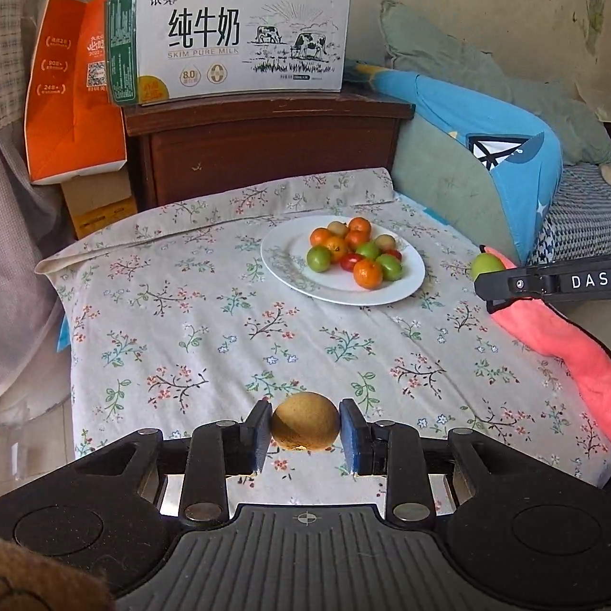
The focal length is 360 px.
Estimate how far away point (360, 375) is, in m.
0.317
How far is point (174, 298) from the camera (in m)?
0.376
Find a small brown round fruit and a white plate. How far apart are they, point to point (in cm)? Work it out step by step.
Small brown round fruit: pixel (306, 422), depth ≈ 14.2 cm
White plate: pixel (285, 247), depth ≈ 44.7 cm
Gap across the image ≈ 13.9 cm
Depth gap = 44.7 − 14.2 = 30.5 cm
Distance = √(gap across the image² + depth gap²) = √(13.9² + 30.5²) = 33.5 cm
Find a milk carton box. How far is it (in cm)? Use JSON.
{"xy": [171, 45], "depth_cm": 36.1}
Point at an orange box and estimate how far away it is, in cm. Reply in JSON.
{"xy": [73, 127], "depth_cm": 40.4}
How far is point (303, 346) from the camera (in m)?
0.339
